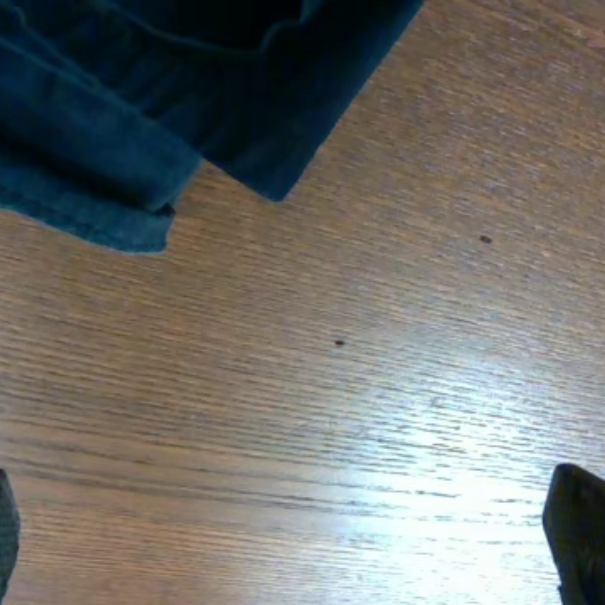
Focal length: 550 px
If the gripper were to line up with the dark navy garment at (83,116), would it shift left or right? left
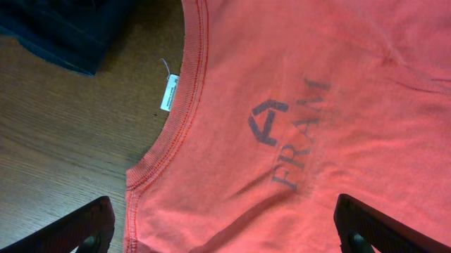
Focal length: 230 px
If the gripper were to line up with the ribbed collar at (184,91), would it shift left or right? left
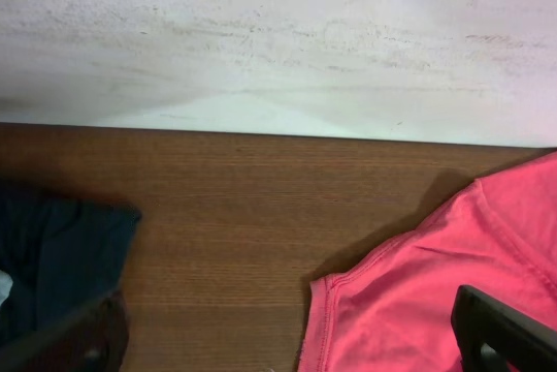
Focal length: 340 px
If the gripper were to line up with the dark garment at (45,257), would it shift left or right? left
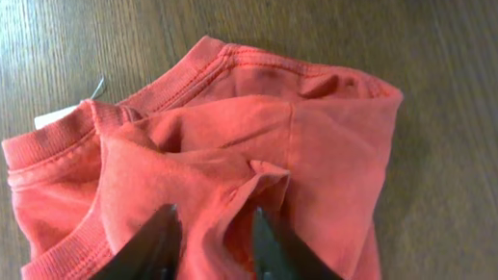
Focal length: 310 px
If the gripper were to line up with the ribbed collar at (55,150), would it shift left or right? left
